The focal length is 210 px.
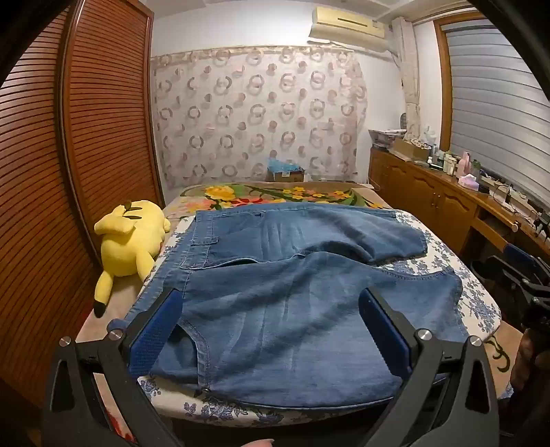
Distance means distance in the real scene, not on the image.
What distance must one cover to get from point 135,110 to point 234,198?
821 millimetres

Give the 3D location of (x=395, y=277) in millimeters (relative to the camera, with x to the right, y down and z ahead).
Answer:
(210, 78, 303)

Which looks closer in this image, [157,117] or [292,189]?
[292,189]

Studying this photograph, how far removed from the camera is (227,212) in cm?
51.4

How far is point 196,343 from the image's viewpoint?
200 mm

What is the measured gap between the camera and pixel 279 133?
2003mm

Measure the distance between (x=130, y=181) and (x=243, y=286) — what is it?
968mm

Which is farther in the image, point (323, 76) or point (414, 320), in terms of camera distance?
point (323, 76)

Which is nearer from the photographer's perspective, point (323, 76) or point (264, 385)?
point (264, 385)

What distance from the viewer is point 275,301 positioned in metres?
0.261

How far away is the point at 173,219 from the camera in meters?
0.960

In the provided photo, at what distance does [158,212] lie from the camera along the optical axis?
0.781 meters

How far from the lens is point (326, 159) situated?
2137mm

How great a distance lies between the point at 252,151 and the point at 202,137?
0.536m

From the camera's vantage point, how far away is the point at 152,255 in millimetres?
610

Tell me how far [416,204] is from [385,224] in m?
1.489

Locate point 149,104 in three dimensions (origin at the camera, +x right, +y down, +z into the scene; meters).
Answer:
(-0.738, -0.777, 0.981)
